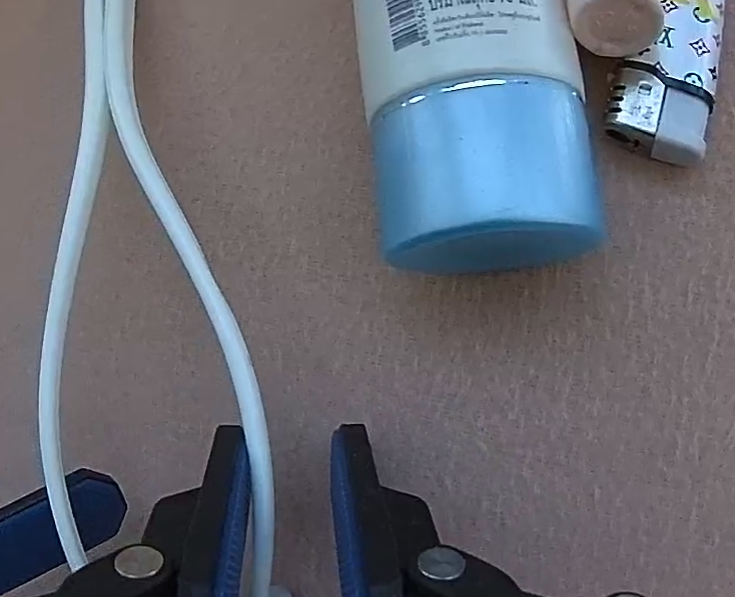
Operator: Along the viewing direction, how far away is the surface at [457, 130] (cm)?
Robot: 10.7
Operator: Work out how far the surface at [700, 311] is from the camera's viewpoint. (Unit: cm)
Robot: 11.3
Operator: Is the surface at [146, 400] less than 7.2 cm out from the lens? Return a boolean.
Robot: False
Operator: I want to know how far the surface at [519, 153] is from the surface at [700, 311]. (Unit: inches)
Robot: 2.0
